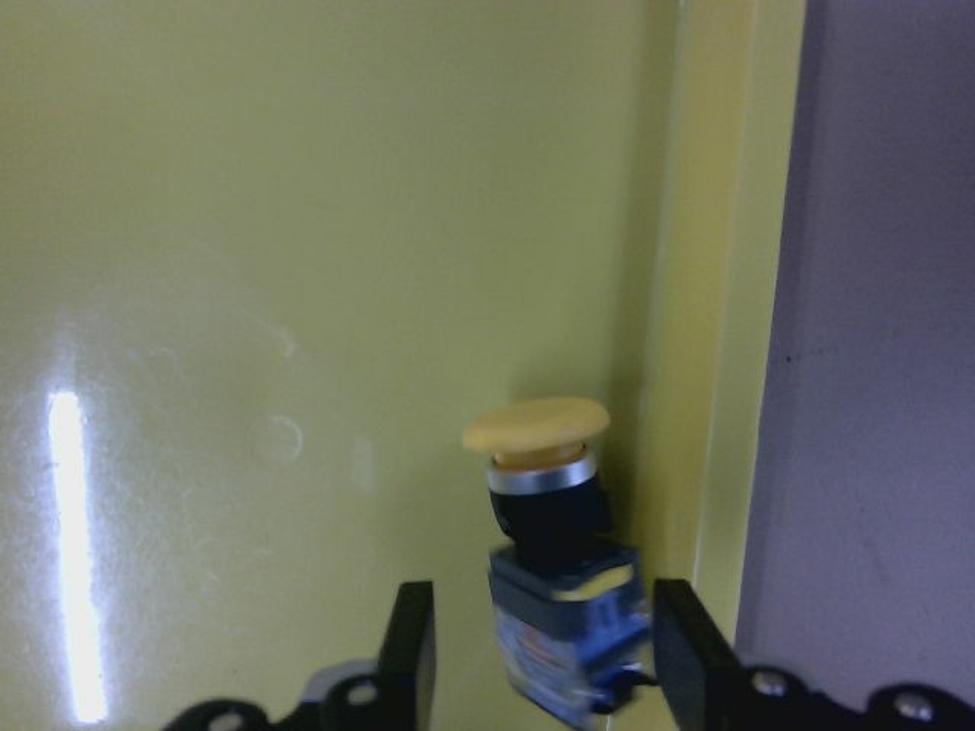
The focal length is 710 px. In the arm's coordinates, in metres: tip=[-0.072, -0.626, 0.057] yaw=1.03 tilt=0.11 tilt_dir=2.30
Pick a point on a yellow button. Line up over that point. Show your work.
Yellow button: at (540, 425)
Spot straight below the gripper: (537, 603)
Error right in the picture ≈ 0.003 m
Error up in the picture ≈ 0.042 m
Picture right, in the arm's axes = (cos(yaw), sin(yaw)) = (cos(1.03), sin(1.03)) = (0.515, 0.857)
Picture up, in the arm's axes = (-sin(yaw), cos(yaw)) = (-0.857, 0.515)
Move = error right × picture right + error up × picture up = 0.003 × (0.515, 0.857) + 0.042 × (-0.857, 0.515) = (-0.034, 0.024) m
New position = tip + move = (-0.072, -0.626) + (-0.034, 0.024) = (-0.106, -0.602) m
Length of the move = √((-0.034)² + 0.024²) = 0.042 m
Already lined up (within 0.02 m)? 0.042 ≥ 0.02, so no
